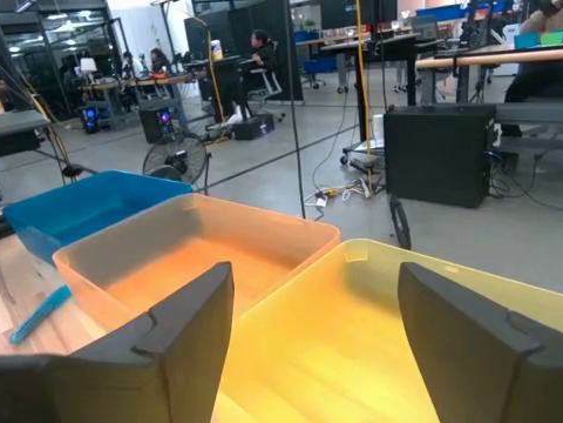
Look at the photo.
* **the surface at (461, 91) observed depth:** 280.9 cm
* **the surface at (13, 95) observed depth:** 124.7 cm
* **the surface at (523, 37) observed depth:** 220.8 cm
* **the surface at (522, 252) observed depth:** 182.3 cm
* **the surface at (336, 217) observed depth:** 249.6 cm
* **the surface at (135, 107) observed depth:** 609.4 cm
